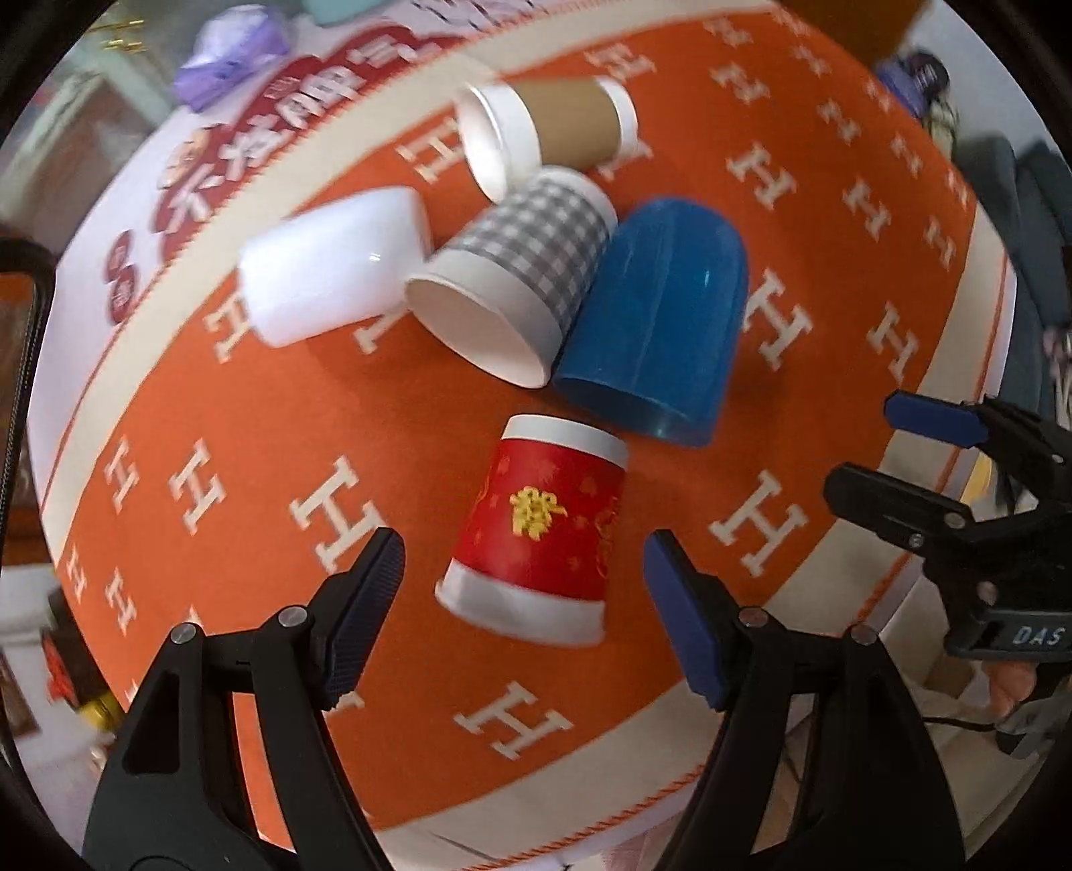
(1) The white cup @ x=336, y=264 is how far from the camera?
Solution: 175 millimetres.
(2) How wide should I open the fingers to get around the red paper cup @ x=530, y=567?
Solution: 57 millimetres.
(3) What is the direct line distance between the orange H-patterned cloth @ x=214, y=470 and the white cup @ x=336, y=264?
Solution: 166 millimetres.
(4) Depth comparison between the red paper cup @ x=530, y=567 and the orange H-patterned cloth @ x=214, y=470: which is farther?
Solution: The orange H-patterned cloth.
